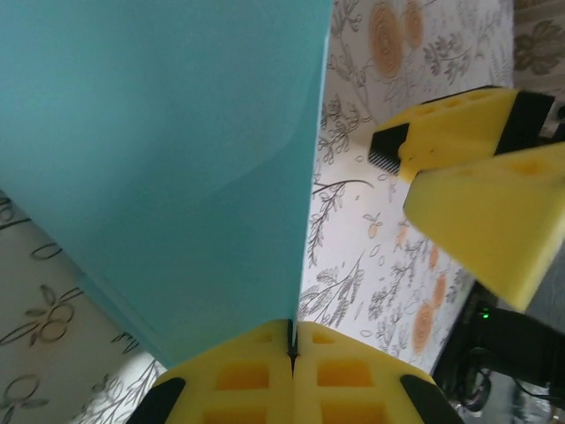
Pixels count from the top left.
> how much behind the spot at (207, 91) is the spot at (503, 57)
29.3 centimetres
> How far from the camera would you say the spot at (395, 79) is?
19.6 centimetres
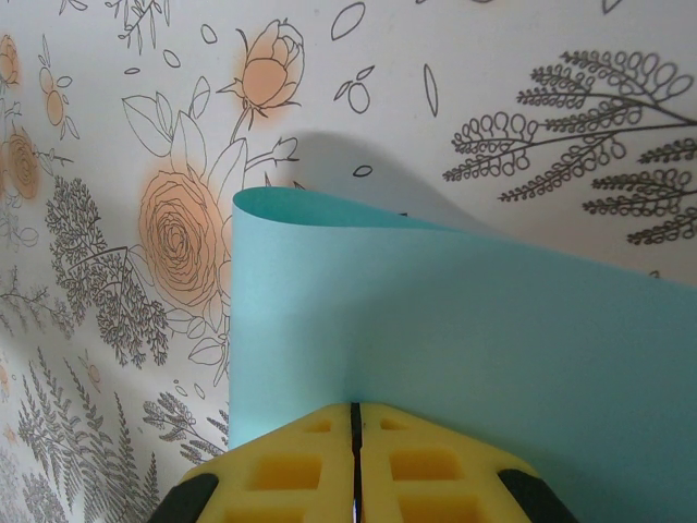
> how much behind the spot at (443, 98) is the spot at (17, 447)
18.6 centimetres
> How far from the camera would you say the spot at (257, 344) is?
9.9 centimetres
